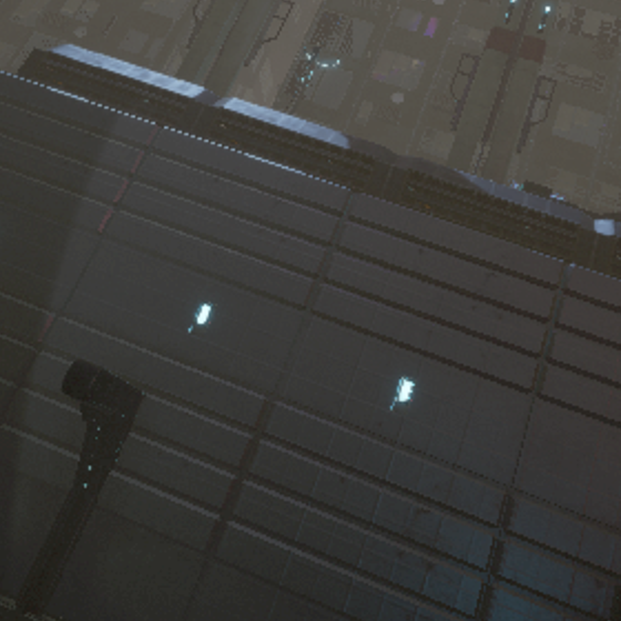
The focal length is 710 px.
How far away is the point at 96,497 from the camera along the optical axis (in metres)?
17.6

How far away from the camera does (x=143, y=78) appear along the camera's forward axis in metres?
21.5

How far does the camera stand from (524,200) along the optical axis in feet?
65.6

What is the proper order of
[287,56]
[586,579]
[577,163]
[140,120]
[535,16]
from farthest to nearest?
[287,56], [577,163], [535,16], [140,120], [586,579]

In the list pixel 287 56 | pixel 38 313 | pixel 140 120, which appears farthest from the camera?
pixel 287 56

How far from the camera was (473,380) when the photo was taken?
716 inches

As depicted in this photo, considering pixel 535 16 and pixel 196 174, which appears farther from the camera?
pixel 535 16

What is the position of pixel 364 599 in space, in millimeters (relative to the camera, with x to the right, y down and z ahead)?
(1226, 6101, 16926)

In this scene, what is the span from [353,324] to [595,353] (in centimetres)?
608

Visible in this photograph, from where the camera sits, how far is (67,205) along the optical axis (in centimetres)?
1964

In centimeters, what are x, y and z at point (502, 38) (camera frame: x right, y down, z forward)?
(732, -1038, 2538)

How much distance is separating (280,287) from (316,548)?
615 cm

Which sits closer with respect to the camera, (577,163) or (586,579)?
(586,579)

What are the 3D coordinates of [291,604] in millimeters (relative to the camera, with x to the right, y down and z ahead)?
(-376, 6256, 17184)

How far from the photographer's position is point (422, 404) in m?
18.1

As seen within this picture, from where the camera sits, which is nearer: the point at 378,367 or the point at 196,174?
the point at 378,367

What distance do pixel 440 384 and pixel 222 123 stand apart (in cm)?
985

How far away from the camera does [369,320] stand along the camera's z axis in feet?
60.6

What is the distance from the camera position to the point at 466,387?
18.2 m

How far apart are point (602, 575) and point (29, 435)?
1364 centimetres

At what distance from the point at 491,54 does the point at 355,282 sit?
1238 centimetres

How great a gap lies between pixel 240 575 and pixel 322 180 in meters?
9.85

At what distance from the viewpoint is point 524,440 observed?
17.8 meters
